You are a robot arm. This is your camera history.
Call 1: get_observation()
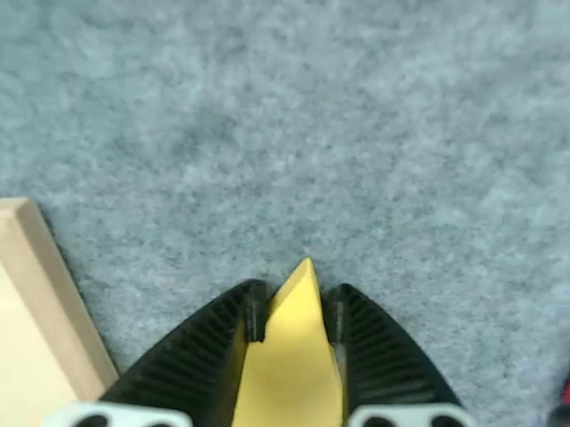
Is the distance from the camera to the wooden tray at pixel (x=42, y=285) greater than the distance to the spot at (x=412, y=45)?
yes

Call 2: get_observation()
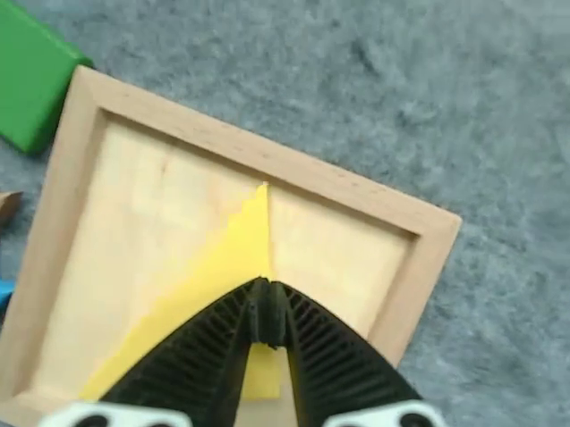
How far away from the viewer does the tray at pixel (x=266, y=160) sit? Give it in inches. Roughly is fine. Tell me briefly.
5 inches.

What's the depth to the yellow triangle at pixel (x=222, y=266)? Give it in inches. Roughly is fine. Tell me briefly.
Depth: 5 inches.

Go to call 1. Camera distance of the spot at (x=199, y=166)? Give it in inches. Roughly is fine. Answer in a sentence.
The spot at (x=199, y=166) sits about 4 inches away.

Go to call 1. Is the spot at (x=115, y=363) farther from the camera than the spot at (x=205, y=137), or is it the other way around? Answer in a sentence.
The spot at (x=115, y=363) is farther.

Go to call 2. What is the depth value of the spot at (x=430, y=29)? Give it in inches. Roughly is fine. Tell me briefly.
5 inches or so.

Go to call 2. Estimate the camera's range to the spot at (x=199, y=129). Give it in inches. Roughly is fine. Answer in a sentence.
That's 5 inches.

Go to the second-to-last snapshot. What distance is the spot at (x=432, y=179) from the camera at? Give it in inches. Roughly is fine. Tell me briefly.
Somewhere near 4 inches.

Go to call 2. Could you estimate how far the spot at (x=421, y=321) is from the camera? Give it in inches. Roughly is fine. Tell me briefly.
5 inches or so.

